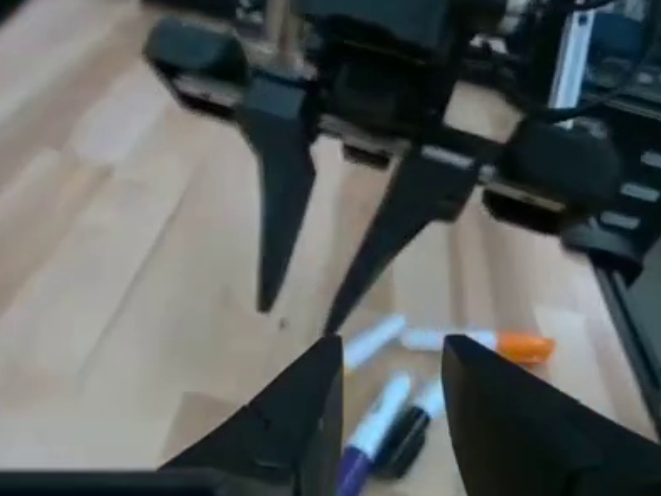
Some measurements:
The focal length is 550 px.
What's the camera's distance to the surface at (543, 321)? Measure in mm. I'd estimate 316 mm.
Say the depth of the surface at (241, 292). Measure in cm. Approximately 28.3 cm.
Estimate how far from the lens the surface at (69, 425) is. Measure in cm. Close to 21.0 cm.
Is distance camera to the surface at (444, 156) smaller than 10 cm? No
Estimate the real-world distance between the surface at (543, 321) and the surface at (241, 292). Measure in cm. I get 17.5 cm.
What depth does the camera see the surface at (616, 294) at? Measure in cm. I'd say 35.2 cm.
